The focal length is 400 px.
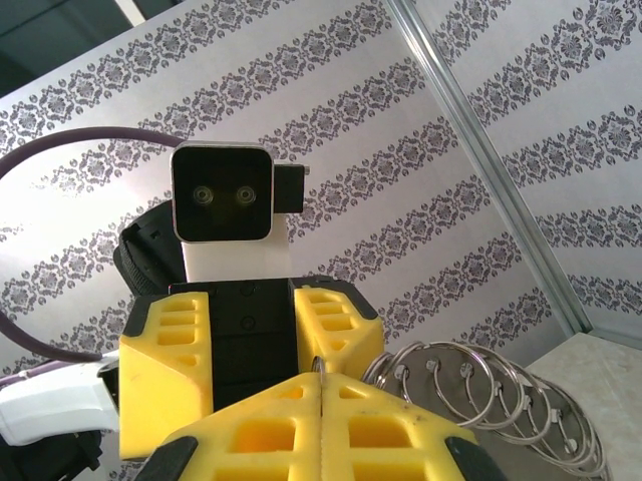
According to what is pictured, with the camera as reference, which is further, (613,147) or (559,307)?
(559,307)

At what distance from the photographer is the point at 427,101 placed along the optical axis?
792mm

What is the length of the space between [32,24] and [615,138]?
4.13 m

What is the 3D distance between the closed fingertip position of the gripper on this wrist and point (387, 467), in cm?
3.7

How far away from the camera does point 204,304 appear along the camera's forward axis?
0.14 meters

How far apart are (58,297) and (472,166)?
0.84m

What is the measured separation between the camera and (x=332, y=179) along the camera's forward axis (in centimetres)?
77.5

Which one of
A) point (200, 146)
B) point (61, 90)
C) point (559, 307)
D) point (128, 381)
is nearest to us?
point (128, 381)

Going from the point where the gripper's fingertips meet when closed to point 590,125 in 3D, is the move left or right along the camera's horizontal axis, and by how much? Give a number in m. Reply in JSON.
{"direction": "right", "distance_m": 0.380}

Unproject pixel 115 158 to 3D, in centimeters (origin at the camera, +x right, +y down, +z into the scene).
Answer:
(-38.5, -16.1, 73.4)

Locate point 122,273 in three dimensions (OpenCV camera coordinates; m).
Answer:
(-0.135, 0.019, 0.268)

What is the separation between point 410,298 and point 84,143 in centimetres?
69.0

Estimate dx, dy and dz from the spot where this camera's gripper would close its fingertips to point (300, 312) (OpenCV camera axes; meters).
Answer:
(-0.008, -0.010, 0.054)

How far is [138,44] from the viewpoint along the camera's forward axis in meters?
0.73

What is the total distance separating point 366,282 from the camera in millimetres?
784

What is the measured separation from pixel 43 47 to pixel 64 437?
3906 mm

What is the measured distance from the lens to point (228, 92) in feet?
2.47

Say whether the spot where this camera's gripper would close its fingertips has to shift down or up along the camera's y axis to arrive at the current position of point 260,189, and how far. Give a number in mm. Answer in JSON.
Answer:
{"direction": "up", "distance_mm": 60}

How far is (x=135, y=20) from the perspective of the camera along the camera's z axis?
7.275 ft

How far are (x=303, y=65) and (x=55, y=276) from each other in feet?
2.02

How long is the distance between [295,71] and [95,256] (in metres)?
0.52

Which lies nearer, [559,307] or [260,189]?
[260,189]

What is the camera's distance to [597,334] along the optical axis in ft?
2.49

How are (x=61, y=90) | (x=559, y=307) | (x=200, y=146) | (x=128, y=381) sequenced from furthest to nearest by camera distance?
(x=559, y=307), (x=61, y=90), (x=200, y=146), (x=128, y=381)

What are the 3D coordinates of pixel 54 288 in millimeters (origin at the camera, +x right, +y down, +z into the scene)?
(-496, 81, 727)

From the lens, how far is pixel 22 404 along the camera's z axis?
0.34 m

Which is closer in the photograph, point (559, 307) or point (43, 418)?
point (43, 418)
